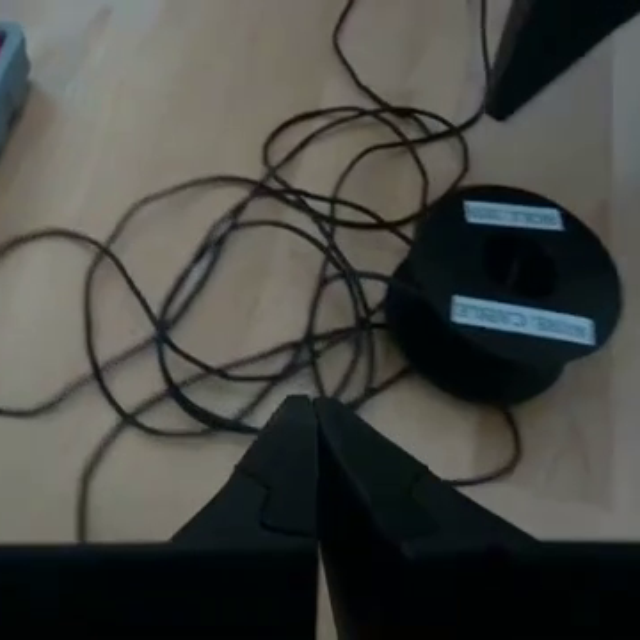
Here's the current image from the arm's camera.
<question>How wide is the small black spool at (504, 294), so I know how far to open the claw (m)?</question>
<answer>0.061m</answer>
